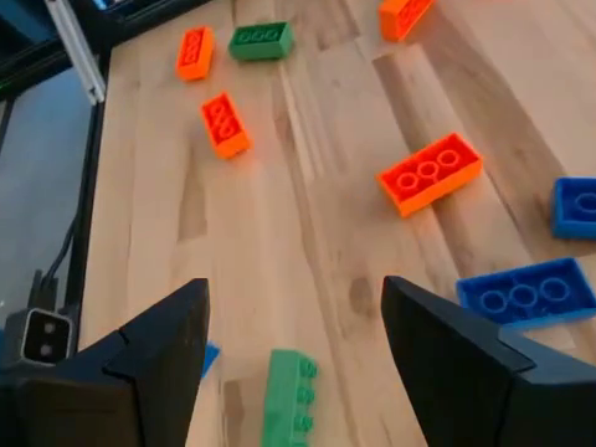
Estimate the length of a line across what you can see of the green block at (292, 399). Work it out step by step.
True size ≈ 3.1 cm
Edge pixels: (264, 397), (313, 401)
Apparent size = √((313 - 264)² + (401 - 397)²) = 49 px
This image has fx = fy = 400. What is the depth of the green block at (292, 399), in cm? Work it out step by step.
Distance from the camera = focal length × true size / apparent size = 400 × 3.1 / 49 = 25.3 cm
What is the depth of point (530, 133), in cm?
29.5
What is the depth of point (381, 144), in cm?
33.7
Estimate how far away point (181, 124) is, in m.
0.442
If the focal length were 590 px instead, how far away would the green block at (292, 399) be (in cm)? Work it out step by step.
Distance from the camera = focal length × true size / apparent size = 590 × 3.1 / 49 = 37.3 cm
